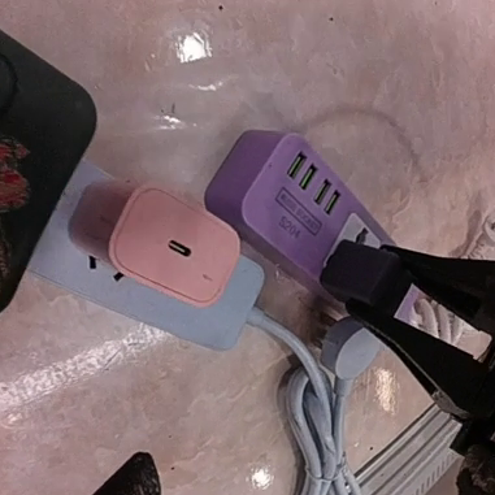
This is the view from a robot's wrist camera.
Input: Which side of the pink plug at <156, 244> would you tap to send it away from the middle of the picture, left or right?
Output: Right
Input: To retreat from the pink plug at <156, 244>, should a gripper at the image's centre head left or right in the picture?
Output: Right
